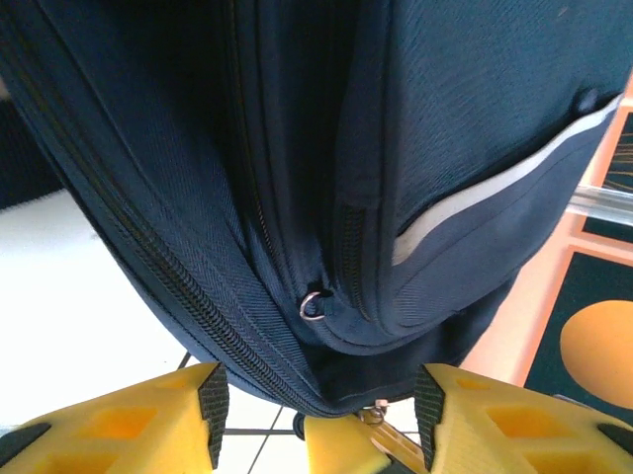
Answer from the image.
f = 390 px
What is the distance between the camera and the surface at x=497, y=338? Use cm. A rough figure will do. Answer in JSON. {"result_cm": 72}
What is the distance between the camera and the surface at x=609, y=337? Use cm. A rough figure will do. Answer in JSON. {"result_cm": 66}
What is the distance between the camera and the surface at x=57, y=356? Use cm. A rough figure will do. Answer in JSON. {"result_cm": 12}
